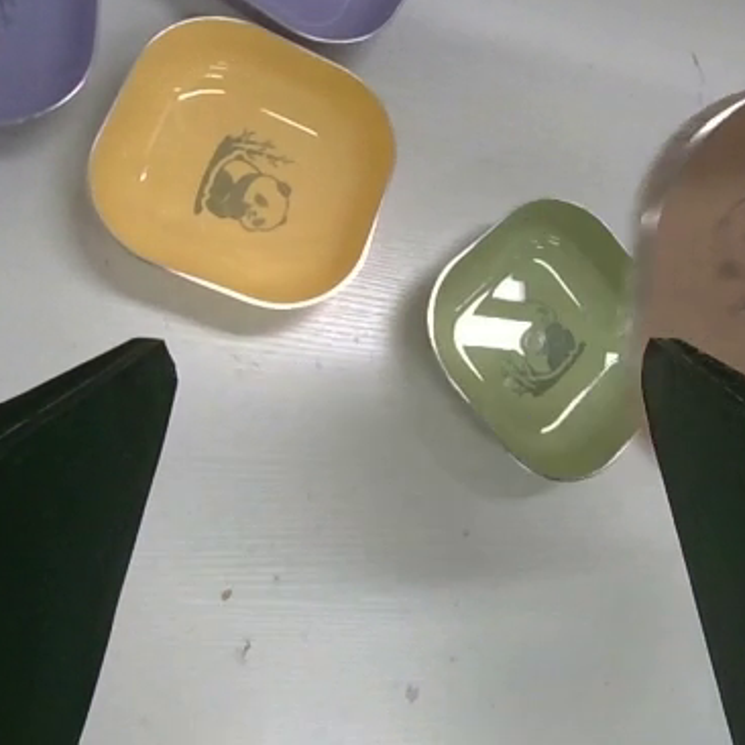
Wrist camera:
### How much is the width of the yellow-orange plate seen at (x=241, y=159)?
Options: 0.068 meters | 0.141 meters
0.141 meters

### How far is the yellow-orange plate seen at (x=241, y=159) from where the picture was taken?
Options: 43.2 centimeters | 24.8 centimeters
43.2 centimeters

